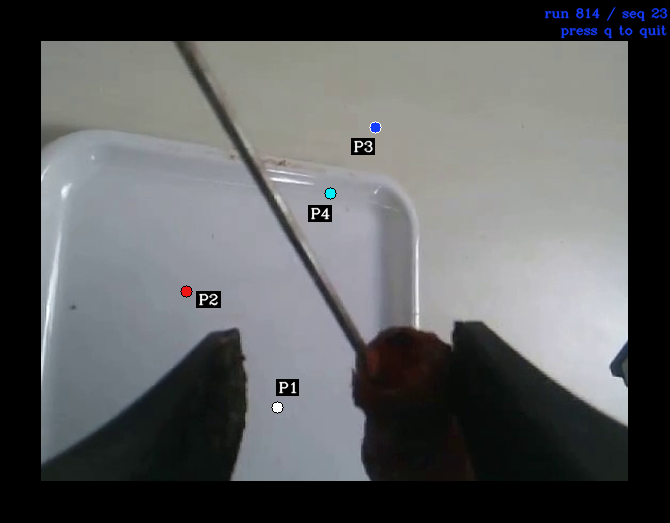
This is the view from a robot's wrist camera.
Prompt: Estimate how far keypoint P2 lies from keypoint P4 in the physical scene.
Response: 9.2 cm.

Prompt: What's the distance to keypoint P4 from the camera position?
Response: 28.4 cm.

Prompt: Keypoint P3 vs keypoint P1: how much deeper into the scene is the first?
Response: 4.1 cm.

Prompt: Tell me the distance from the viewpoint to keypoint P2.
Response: 24.5 cm.

